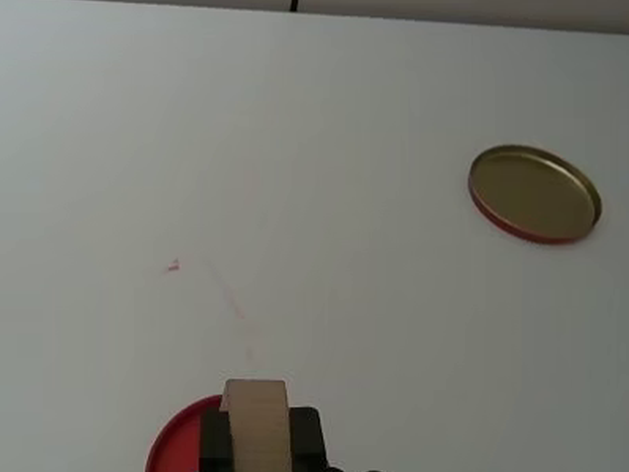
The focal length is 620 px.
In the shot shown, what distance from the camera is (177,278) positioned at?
0.277m

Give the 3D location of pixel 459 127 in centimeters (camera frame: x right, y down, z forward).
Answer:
(8.3, -6.3, 37.5)

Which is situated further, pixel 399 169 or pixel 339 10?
pixel 339 10

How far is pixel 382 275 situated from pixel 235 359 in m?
0.084

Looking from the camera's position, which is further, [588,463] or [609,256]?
[609,256]

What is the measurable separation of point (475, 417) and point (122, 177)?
0.200 metres

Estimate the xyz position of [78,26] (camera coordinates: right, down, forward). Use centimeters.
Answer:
(-14.6, -13.0, 37.6)

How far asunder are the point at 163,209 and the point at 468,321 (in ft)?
0.504

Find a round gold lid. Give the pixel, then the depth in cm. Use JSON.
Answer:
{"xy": [533, 193], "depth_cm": 34.7}

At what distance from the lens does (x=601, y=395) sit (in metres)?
0.275

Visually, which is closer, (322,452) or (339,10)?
(322,452)

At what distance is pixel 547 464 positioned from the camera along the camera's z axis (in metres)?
0.249

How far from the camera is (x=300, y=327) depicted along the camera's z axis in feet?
0.892

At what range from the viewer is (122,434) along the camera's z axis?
22.6 centimetres

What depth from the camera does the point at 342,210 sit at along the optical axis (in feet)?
1.050

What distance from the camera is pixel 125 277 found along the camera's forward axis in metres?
0.273

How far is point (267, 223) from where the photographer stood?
0.307 meters

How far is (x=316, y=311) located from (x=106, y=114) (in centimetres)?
16.3
